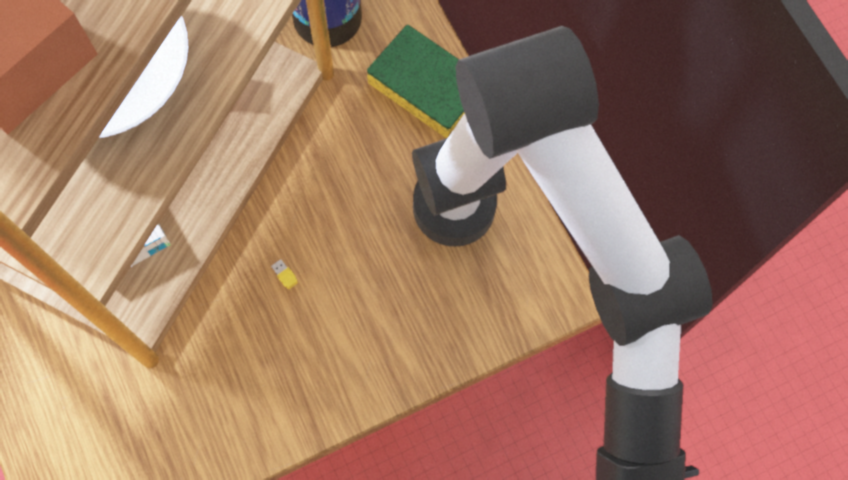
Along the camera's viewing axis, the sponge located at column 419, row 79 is 1071 mm out.
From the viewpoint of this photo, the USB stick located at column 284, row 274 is 1022 mm away.
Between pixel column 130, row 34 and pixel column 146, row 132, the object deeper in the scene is pixel column 146, row 132.
